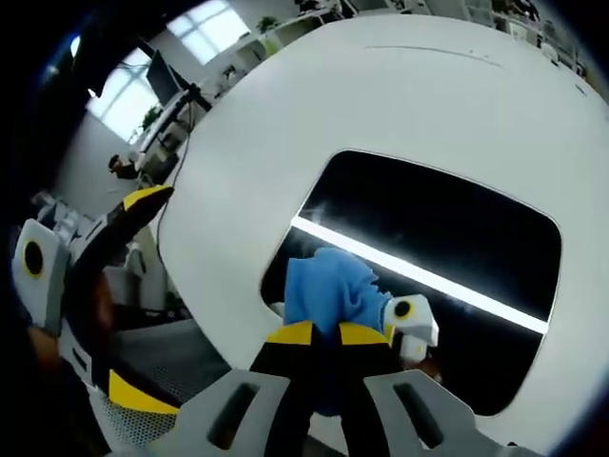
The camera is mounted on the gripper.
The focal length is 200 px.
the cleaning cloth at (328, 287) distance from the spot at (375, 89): 25.8 cm.
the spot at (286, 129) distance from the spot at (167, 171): 40.6 cm.
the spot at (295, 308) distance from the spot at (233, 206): 16.1 cm.
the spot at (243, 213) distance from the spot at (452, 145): 23.1 cm.
